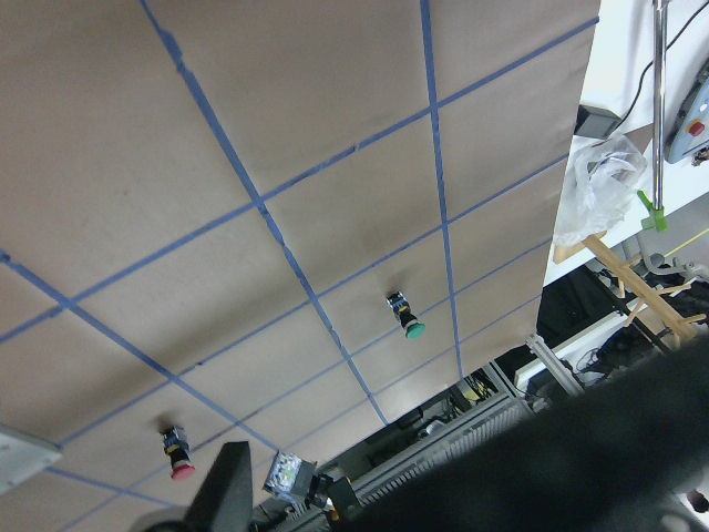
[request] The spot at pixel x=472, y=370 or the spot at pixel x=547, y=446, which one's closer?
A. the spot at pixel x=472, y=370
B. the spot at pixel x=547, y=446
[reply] B.
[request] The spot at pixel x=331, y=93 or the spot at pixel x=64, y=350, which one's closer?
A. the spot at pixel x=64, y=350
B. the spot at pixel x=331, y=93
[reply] B.
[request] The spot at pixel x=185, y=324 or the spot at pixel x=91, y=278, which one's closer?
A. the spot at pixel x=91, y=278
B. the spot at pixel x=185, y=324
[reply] A.
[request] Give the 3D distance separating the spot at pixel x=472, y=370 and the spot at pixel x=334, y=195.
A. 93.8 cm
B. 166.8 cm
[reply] A.
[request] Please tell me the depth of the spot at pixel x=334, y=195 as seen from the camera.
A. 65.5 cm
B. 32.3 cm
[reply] A.
